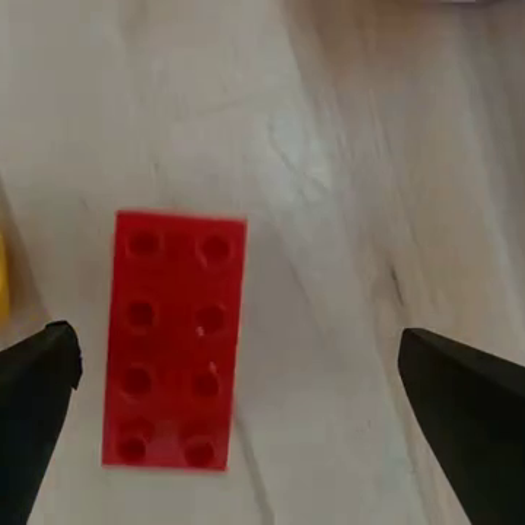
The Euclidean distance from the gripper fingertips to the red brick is 1.6 cm.
